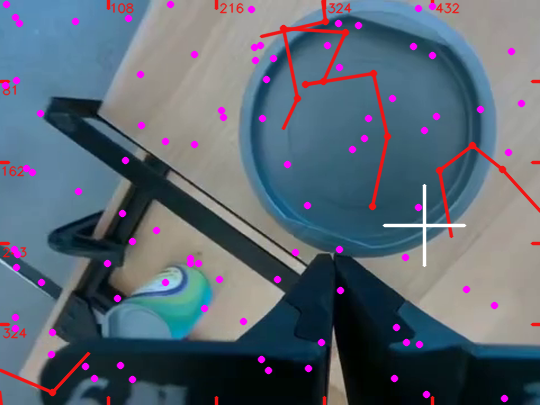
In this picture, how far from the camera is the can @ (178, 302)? 33.5 cm
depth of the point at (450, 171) 9.5 cm
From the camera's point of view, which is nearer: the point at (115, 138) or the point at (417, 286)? the point at (115, 138)
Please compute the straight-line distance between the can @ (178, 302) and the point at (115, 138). 18.5 cm
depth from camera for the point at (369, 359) 6.8 cm
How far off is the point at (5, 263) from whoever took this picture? 161.2 cm
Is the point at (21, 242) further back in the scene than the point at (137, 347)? yes
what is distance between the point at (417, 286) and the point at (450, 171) 27.0 cm
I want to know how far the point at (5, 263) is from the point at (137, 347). 194.0 cm
